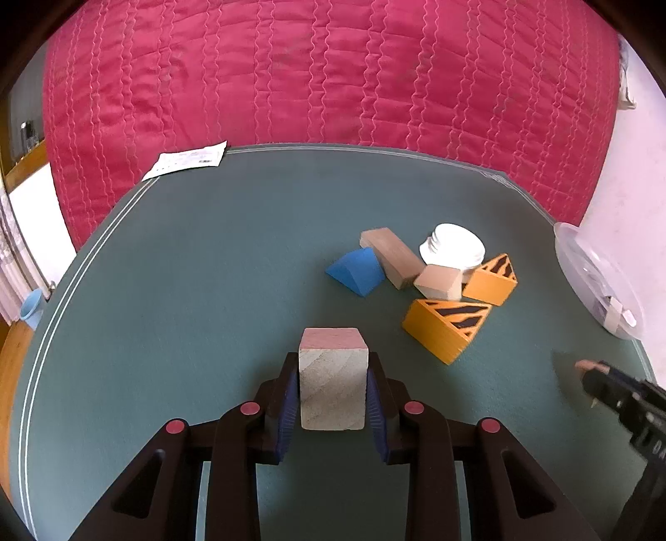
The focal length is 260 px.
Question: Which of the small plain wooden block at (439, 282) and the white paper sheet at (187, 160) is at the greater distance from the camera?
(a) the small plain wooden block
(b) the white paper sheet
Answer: b

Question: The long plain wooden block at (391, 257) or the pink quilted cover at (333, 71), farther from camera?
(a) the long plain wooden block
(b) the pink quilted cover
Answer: b

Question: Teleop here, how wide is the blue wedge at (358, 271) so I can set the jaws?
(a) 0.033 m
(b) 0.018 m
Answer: a

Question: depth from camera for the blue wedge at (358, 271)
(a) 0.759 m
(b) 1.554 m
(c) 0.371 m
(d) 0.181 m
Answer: d

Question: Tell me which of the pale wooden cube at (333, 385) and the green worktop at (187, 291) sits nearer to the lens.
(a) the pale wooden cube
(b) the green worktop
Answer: a

